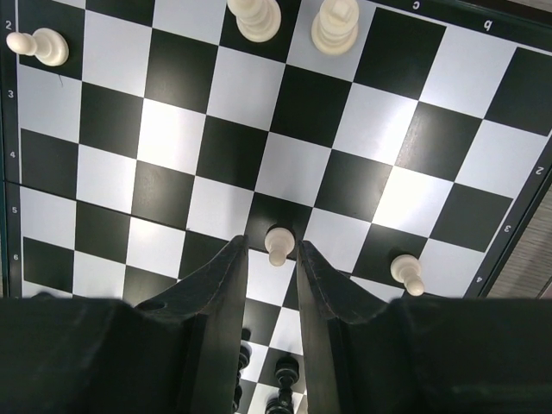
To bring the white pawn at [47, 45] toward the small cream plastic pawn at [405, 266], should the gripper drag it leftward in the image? no
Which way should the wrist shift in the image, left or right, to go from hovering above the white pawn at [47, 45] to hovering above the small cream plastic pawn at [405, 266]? right
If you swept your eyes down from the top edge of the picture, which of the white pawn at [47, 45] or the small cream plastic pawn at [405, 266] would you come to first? the white pawn
